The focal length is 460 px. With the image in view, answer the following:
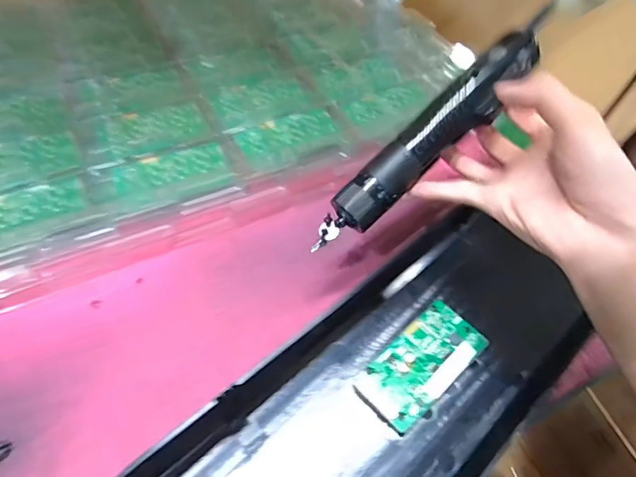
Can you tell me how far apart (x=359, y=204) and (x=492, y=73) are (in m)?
0.138

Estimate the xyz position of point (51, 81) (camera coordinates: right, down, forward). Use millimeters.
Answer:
(-268, -158, 485)

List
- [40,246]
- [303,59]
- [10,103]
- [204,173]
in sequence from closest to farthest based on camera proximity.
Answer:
[40,246]
[204,173]
[10,103]
[303,59]

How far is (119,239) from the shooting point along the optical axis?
0.379 m

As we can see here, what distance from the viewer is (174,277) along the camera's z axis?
371 mm

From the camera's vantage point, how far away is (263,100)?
472 mm

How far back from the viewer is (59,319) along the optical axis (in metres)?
0.345

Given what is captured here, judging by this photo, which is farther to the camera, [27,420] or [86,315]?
[86,315]

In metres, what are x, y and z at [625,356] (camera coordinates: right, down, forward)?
(0.182, 0.070, 0.257)

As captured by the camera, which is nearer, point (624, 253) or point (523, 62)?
point (624, 253)

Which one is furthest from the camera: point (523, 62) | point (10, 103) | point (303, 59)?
point (303, 59)

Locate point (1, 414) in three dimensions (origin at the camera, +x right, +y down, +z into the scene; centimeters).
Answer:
(-19.9, 11.1, 30.7)

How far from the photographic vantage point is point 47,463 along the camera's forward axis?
28.8 cm

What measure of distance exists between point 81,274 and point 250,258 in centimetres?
12.6

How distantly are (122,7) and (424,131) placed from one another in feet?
1.528

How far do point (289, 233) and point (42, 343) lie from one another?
0.629ft

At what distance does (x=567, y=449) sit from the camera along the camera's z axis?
2.166ft

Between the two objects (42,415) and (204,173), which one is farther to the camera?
(204,173)

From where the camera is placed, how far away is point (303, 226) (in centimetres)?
38.6

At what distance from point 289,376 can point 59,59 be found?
0.428 meters

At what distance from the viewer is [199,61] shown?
51.4 centimetres

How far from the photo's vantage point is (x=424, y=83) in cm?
49.7

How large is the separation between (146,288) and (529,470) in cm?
74.2
